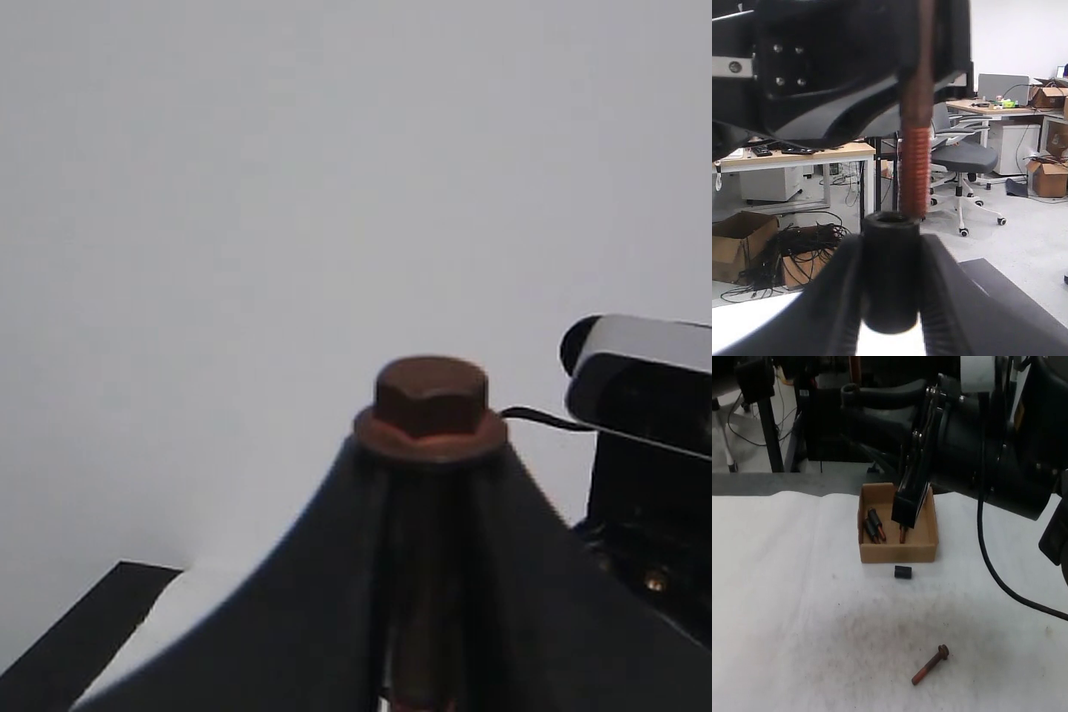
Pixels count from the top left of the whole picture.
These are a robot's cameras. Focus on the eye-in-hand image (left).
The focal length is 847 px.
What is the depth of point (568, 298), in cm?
63.8
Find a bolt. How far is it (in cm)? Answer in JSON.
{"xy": [431, 403], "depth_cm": 10.6}
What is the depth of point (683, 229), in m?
0.604
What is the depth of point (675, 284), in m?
0.615
